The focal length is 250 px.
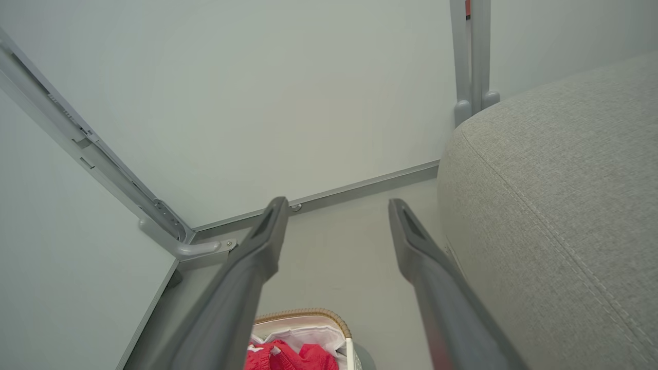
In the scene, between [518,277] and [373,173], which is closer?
[518,277]

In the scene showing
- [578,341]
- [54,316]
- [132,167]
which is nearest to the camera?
[578,341]

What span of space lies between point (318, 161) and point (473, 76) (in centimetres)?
44.4

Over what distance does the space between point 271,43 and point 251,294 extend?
0.60 m

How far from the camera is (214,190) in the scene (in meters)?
0.80

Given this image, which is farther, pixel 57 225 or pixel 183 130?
pixel 183 130

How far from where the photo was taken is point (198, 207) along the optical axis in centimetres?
84.6

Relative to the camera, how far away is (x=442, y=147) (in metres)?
0.70

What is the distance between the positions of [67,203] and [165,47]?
421mm

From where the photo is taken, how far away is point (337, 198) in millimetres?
876

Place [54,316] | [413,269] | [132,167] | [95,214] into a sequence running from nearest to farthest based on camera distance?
[413,269] < [54,316] < [95,214] < [132,167]

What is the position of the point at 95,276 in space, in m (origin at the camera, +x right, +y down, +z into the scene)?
(-0.548, 0.218, 0.566)

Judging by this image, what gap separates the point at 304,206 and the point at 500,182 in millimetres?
689

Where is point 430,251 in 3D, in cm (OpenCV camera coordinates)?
(3.2, 2.2, 8.0)

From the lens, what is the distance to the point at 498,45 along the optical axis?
0.55 m

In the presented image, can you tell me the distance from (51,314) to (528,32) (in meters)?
1.16

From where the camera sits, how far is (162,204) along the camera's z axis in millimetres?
825

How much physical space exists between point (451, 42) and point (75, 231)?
3.121 ft

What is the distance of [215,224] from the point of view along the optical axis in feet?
2.93

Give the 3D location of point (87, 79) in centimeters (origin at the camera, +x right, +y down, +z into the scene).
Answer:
(-58.8, -25.3, 58.3)

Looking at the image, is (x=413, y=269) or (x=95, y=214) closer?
(x=413, y=269)

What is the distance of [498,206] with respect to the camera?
27.7 centimetres

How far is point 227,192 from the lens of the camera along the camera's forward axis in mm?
807
